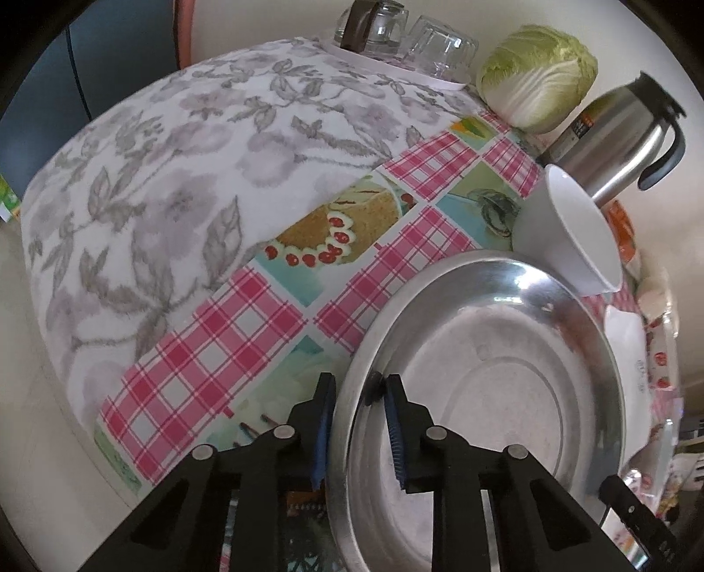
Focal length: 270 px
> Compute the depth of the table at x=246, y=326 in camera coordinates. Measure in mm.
127 mm.
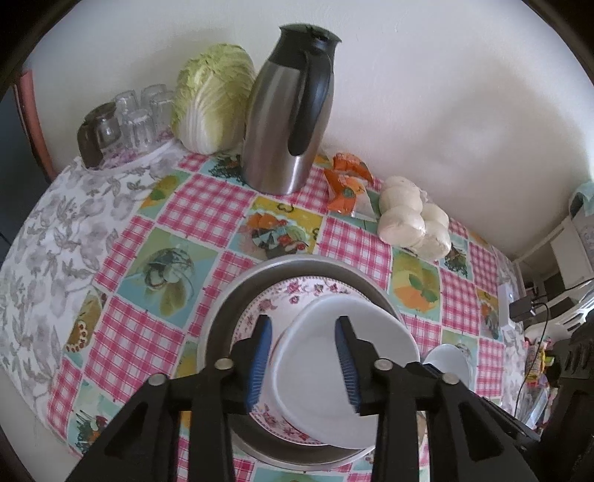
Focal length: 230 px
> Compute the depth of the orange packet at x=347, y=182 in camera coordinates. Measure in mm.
363 mm.
